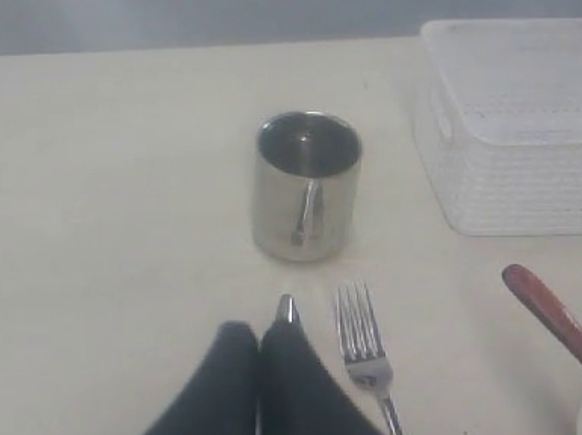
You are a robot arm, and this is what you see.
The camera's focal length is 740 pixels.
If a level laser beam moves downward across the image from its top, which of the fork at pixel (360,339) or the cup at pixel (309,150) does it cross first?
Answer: The cup
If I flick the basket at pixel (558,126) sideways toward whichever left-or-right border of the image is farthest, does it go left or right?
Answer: Left
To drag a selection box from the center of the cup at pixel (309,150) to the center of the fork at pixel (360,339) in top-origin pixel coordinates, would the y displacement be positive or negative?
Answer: Positive
